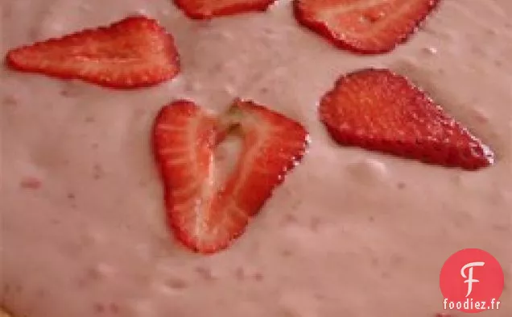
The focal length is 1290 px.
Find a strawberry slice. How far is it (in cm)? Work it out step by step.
Pixel: (398, 122)
Edges: (327, 93), (493, 159)
Size in pixels = √((493 - 327)² + (159 - 93)²) = 179 px
True size ≈ 3.6 cm
Distance = focal length · true size / size in pixels = 1290 · 3.6 / 179 = 25.9 cm
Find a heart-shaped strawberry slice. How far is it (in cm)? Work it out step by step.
Pixel: (196, 168)
Edges: (169, 224), (274, 111)
Size in pixels = √((274 - 169)² + (224 - 111)²) = 154 px
True size ≈ 3.0 cm
Distance = focal length · true size / size in pixels = 1290 · 3.0 / 154 = 25.1 cm
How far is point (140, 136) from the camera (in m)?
0.256
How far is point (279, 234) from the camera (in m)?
0.242
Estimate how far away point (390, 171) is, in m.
0.253
